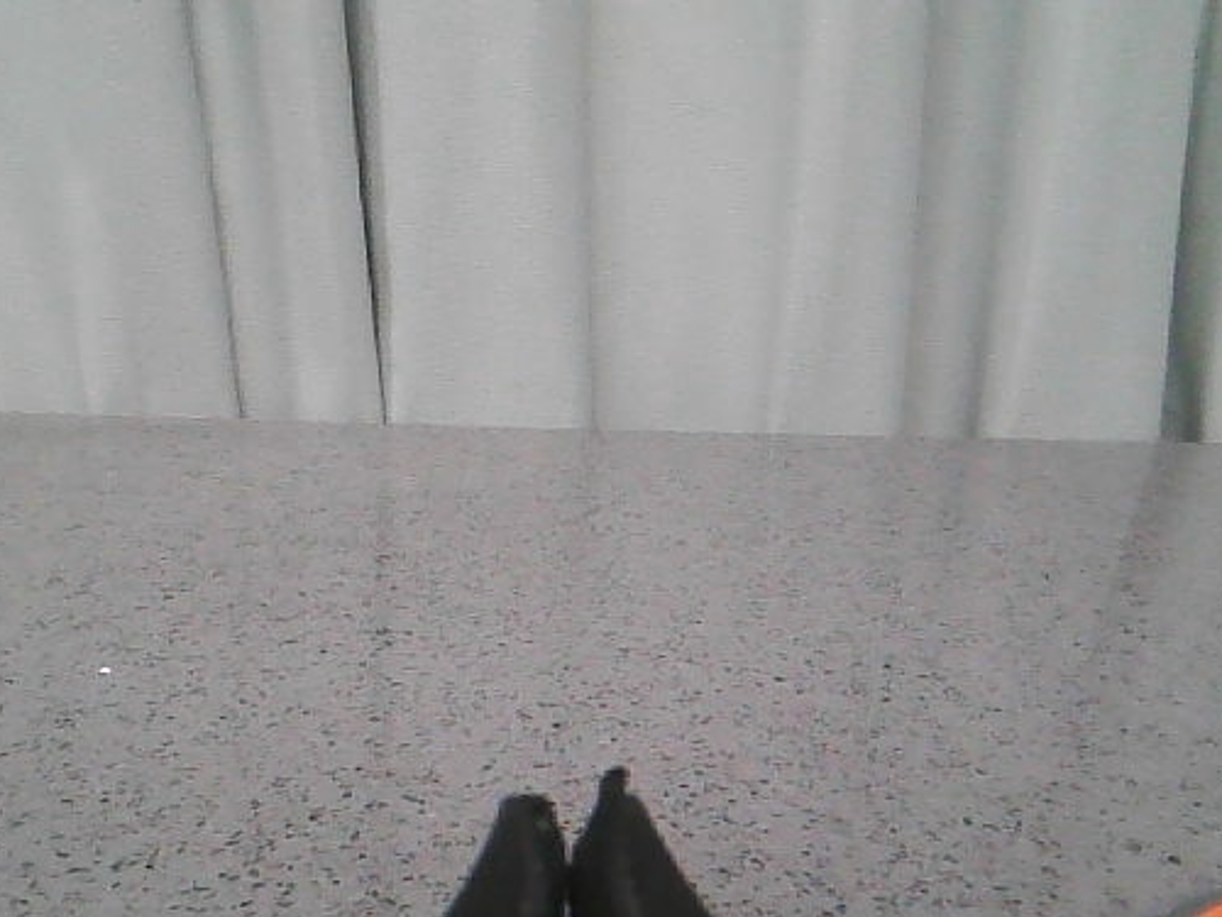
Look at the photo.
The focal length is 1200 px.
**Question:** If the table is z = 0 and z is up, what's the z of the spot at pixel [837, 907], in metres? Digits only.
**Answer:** 0.000

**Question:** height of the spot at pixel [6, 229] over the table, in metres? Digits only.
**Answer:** 0.090

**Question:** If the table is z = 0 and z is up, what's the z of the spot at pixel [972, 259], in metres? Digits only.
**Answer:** 0.087

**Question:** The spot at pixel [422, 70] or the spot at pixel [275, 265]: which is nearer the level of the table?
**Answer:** spot at pixel [275, 265]

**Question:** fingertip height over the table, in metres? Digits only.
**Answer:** 0.096

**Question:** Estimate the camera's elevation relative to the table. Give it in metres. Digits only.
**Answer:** 0.169

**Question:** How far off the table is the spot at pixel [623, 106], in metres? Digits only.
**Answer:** 0.152

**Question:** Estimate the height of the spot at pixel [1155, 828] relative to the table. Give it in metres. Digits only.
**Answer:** 0.000

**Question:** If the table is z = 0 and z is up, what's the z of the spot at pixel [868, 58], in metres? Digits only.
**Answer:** 0.177

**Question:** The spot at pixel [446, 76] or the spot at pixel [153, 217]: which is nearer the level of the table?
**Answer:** spot at pixel [153, 217]

